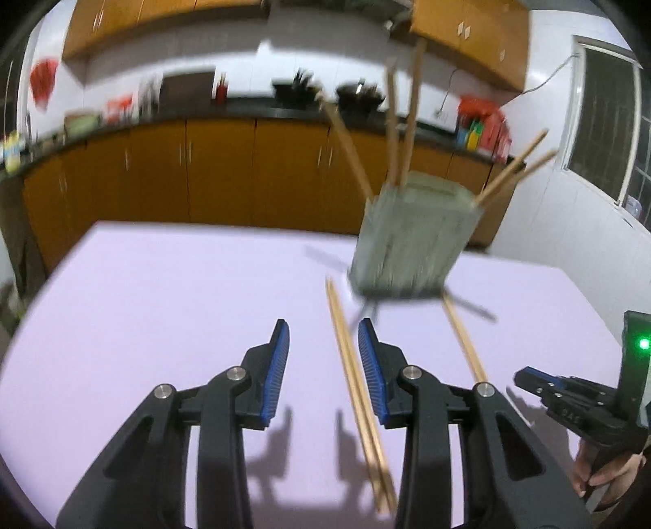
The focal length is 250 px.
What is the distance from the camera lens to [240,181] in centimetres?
128.5

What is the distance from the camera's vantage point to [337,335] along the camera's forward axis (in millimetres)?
265

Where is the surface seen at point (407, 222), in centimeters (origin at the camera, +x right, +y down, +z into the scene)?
(8.4, -4.4, 24.5)

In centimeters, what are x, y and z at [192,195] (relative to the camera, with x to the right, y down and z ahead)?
(-77.6, -40.9, 127.2)

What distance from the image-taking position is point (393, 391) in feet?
0.247

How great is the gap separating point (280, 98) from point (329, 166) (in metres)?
0.557

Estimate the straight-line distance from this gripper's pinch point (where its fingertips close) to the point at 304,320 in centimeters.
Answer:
14.9

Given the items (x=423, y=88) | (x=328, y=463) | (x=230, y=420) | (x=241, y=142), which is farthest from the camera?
(x=423, y=88)

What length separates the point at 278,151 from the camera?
1.217m

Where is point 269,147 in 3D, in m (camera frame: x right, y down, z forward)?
(-0.294, -0.623, 1.196)

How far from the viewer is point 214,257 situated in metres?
0.334

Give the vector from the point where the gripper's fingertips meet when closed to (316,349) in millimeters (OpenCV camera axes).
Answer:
(-9, 52, 116)

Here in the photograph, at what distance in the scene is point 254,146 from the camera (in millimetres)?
1177

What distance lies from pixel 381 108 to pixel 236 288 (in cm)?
188.2

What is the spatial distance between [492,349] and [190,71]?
212.1 centimetres

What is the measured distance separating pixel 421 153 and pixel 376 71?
0.816 meters

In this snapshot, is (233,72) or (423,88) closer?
(233,72)

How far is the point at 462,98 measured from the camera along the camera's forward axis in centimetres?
157.6

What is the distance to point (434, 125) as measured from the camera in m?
1.736

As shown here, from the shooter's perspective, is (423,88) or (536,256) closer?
(536,256)

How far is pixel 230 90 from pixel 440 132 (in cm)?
172.5

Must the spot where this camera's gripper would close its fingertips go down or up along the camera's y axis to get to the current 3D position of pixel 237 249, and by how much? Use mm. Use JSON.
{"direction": "up", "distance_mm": 59}

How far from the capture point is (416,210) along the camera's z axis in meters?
0.235

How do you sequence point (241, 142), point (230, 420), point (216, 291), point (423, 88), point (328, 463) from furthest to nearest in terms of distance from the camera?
point (423, 88) > point (241, 142) > point (216, 291) > point (328, 463) > point (230, 420)

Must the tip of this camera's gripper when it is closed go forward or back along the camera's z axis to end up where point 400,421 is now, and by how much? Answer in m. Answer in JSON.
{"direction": "back", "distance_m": 0.063}

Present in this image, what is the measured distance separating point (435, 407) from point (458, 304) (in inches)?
12.70

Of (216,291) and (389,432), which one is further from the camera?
(216,291)
